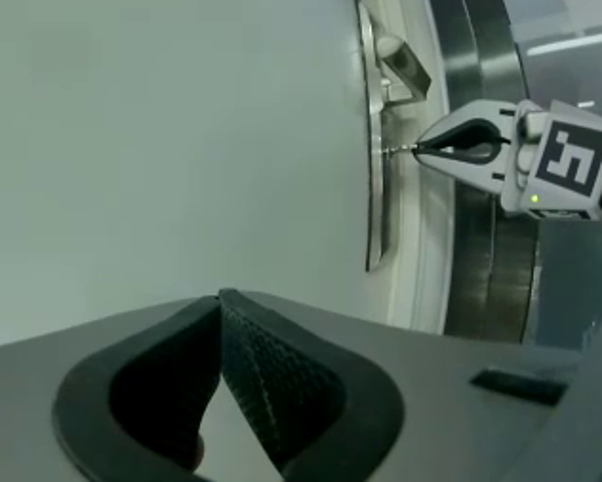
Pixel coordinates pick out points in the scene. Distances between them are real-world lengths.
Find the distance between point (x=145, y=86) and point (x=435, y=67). Approximately 18.4 in.
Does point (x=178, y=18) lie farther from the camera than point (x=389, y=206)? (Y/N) N.
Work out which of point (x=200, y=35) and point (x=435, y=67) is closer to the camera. Point (x=200, y=35).
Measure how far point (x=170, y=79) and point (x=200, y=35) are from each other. Approximately 1.5 in.
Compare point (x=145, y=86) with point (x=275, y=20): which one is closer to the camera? Point (x=145, y=86).
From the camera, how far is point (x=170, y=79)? Approximately 4.9 in.
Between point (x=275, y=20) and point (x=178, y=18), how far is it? Approximately 3.8 in.
